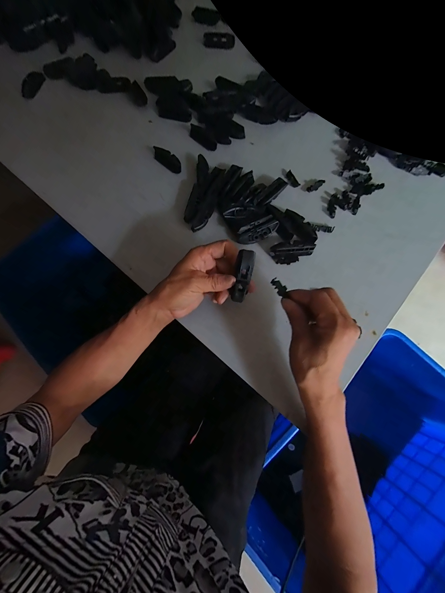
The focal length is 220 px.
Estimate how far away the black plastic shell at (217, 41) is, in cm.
49.3
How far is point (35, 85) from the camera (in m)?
0.470
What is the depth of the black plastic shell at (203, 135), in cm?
42.8
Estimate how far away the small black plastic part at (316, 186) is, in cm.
39.2
